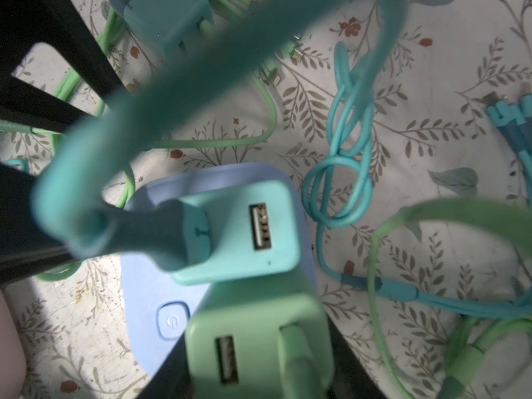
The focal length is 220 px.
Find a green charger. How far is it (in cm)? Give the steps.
Location: (257, 333)
Endpoints: (186, 351), (328, 330)
Size in pixels = √((328 − 186)² + (351 − 330)²) = 144 px
True size ≈ 3.9 cm
Depth = focal length × true size / size in pixels = 220 × 3.9 / 144 = 6.0 cm
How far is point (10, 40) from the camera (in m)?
0.073
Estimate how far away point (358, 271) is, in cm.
14.1
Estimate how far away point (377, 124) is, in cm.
14.7
